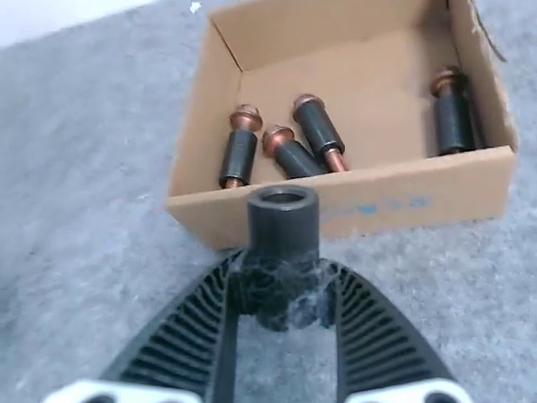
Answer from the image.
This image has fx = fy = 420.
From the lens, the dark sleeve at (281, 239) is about 9 cm away.
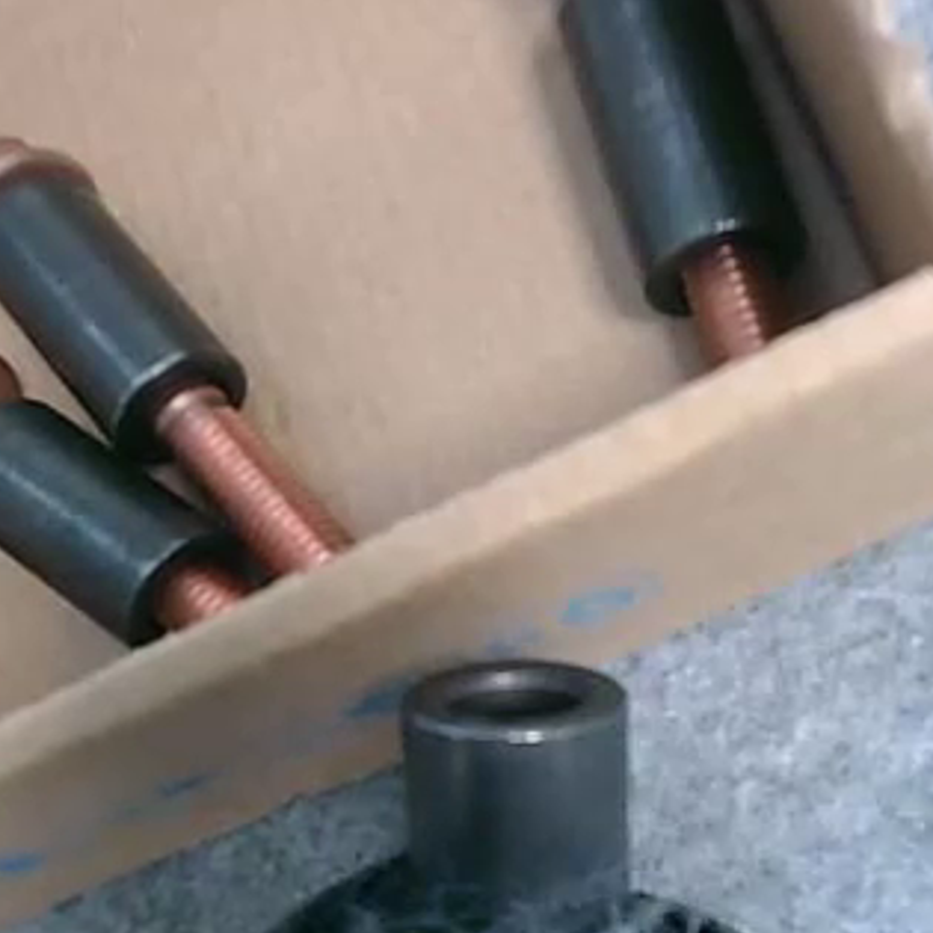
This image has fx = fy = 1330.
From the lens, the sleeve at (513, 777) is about 11 cm away.
